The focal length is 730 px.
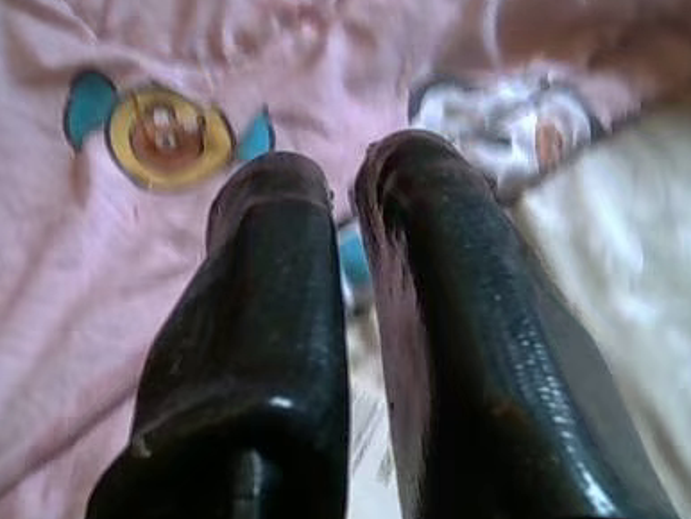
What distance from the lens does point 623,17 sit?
1.478ft

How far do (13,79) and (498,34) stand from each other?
0.991 feet

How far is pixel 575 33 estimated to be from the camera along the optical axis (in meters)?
0.45

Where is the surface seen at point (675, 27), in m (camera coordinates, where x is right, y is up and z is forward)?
(0.214, 0.151, 0.457)

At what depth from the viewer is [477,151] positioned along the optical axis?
16.16 inches

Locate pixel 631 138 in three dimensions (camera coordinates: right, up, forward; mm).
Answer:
(179, 76, 447)

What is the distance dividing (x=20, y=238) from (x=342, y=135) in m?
0.19

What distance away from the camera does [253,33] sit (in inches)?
17.64

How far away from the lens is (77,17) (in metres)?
0.44

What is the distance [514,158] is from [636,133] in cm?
9.5

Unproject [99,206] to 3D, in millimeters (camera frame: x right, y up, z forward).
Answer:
(-139, 30, 396)

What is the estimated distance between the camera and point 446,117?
424 millimetres

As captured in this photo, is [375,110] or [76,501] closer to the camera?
[76,501]

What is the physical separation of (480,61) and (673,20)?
12.9cm

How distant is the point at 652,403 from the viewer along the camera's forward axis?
0.35 meters

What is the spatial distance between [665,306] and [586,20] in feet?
0.63

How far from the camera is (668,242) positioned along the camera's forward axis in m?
0.41

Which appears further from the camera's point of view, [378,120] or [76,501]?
[378,120]

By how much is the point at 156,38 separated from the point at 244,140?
97 millimetres

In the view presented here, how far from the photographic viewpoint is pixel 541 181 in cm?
42.6

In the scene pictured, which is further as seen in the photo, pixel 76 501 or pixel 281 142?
pixel 281 142
